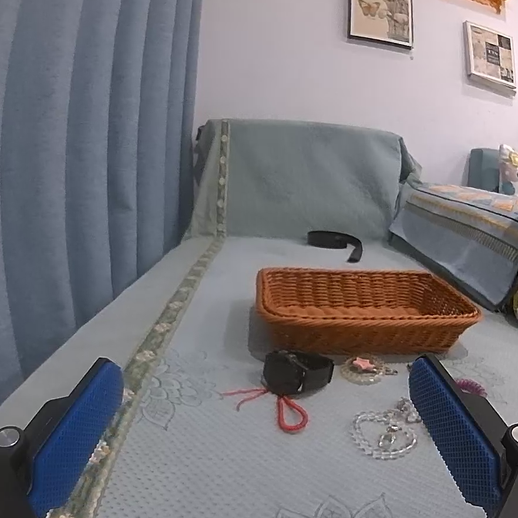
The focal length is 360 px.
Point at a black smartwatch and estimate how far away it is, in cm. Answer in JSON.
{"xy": [291, 373], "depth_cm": 34.2}
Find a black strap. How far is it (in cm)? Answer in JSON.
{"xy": [318, 238], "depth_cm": 120.2}
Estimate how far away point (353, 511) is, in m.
0.21
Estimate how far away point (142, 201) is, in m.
0.92
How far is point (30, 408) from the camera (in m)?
0.30
